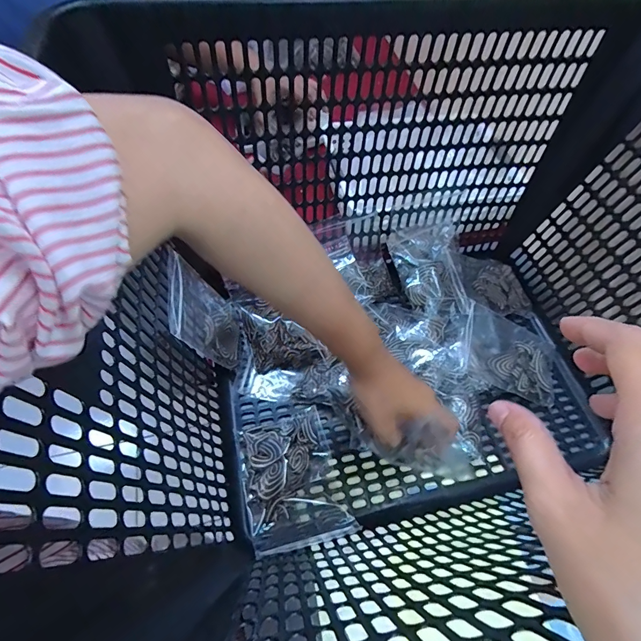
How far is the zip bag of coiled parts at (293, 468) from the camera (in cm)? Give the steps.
Edge pixels: (268, 425), (309, 546)
Physical size ≈ 13.3 cm
Size in pixels = √((309 − 268)² + (546 − 425)²) = 128 px
Focal length ≈ 370 px
Distance from the camera = focal length × physical size ÷ size in pixels = 370 × 13.3 ÷ 128 = 38.4 cm
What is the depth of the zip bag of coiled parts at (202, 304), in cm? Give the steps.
Edge pixels: (171, 248), (234, 369)
Physical size ≈ 15.1 cm
Size in pixels = √((234 − 171)² + (369 − 248)²) = 136 px
Distance from the camera = focal length × physical size ÷ size in pixels = 370 × 15.1 ÷ 136 = 41.1 cm
